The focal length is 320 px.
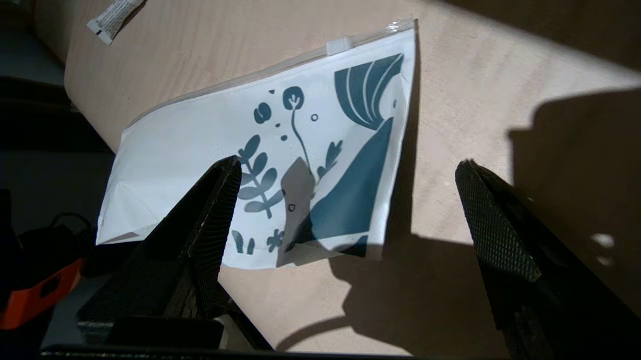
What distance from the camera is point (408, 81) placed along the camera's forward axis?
12.9 cm

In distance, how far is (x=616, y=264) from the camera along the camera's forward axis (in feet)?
0.33

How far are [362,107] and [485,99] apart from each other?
4.7cm

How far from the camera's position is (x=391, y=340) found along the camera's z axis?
14.5 centimetres

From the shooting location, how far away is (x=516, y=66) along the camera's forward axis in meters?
0.11

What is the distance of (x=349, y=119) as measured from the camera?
0.14 metres

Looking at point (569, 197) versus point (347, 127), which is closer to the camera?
point (569, 197)

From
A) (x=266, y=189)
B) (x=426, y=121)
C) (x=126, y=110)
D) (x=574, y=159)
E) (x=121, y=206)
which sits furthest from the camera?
(x=126, y=110)

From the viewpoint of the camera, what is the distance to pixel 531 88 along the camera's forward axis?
10.9cm

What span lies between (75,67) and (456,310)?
1.245ft

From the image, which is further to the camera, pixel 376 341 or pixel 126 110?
pixel 126 110

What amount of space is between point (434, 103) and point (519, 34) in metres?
0.04

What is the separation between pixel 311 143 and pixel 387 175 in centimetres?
4.8

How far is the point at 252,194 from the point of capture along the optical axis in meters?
0.16

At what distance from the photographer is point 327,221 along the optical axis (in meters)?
0.12

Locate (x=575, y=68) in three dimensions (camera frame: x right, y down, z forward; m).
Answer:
(0.081, -0.035, 0.102)

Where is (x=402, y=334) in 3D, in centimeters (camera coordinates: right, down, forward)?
(3.6, 6.9, 14.2)

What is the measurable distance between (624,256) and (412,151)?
2.94 inches

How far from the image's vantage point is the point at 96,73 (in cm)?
28.6

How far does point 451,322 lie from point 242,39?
17.6 cm

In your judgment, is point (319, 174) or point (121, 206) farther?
point (121, 206)

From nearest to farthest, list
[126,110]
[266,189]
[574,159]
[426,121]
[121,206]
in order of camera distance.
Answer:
[574,159] < [426,121] < [266,189] < [121,206] < [126,110]

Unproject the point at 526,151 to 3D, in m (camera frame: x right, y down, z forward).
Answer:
(0.071, -0.009, 0.111)
